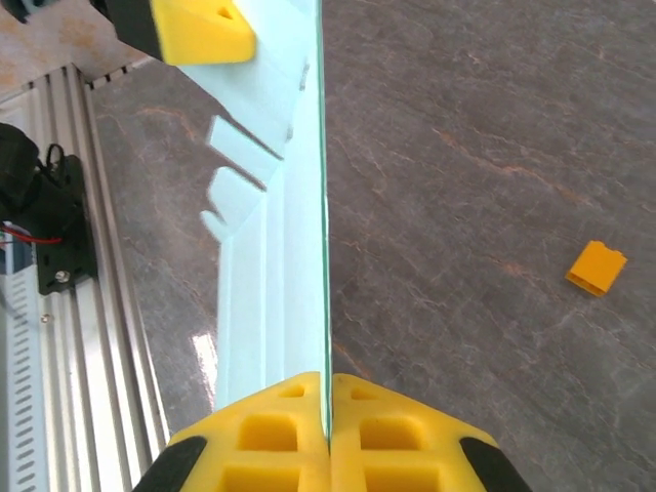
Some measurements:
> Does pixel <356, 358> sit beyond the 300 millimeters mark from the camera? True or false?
true
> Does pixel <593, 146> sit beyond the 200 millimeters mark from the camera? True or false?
true
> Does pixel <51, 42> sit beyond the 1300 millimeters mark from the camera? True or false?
false
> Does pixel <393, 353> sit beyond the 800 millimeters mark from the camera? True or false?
false
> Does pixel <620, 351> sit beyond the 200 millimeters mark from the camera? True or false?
true
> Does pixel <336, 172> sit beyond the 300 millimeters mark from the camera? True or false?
true
